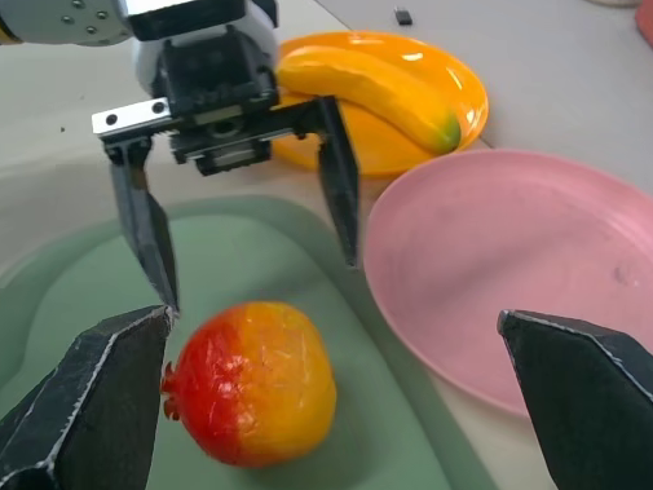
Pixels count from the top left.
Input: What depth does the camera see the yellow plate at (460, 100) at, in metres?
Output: I'd estimate 0.404 m.
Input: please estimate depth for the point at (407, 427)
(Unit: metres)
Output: Somewhere near 0.238 m.
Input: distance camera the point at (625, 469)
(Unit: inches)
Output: Around 2.7 in.
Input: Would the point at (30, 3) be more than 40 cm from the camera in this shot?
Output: nope
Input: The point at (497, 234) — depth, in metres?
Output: 0.325 m, roughly.
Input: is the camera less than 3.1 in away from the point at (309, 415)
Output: nope
